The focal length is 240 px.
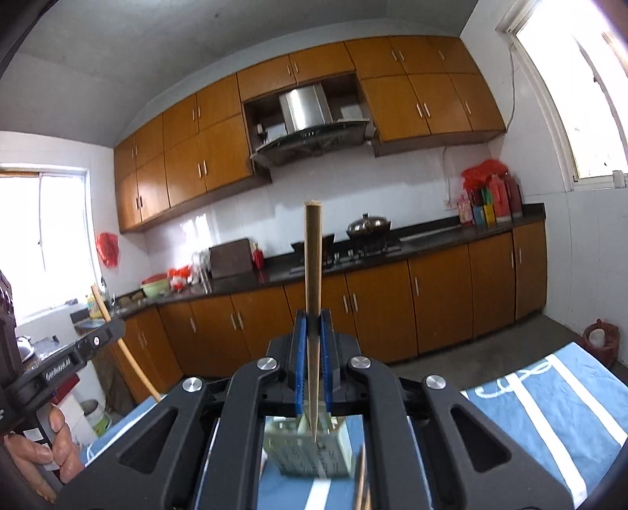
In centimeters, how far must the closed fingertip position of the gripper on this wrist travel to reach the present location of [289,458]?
30.4

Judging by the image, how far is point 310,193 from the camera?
1.92 metres

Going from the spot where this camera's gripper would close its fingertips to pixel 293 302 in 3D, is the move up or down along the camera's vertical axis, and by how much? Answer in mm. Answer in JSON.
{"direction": "down", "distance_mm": 251}

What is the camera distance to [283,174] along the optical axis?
193.0cm

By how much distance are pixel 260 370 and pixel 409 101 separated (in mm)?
1842

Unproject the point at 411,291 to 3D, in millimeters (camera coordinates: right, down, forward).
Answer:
(577, 216, 1341)

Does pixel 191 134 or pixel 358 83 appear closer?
pixel 358 83

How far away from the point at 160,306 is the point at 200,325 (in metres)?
0.42

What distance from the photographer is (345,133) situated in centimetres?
148.5

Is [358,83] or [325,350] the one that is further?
[358,83]

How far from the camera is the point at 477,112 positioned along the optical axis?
127.9cm

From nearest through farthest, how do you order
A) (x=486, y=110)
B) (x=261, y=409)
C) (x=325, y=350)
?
(x=261, y=409), (x=325, y=350), (x=486, y=110)

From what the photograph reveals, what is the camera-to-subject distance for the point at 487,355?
1153 mm

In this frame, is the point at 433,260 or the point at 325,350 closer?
the point at 325,350

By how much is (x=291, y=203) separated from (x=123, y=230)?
172.0 cm

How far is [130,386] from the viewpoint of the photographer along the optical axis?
3.693 feet

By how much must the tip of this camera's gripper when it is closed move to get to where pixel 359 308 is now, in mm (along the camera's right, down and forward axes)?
(272, 283, 1271)

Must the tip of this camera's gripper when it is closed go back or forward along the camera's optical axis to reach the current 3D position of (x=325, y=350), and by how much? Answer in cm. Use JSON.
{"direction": "back", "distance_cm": 4.1}

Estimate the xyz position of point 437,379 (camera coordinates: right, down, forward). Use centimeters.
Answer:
(4.0, 4.1, 6.4)

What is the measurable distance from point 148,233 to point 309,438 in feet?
9.02

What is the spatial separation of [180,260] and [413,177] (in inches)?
90.26

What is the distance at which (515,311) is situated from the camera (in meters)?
1.23

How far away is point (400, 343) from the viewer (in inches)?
55.07

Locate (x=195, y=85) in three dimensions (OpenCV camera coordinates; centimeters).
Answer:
(-106.7, -152.7, 159.2)

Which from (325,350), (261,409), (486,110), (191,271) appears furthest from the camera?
(191,271)

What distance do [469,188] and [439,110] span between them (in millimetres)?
665

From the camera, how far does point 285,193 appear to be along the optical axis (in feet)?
6.39
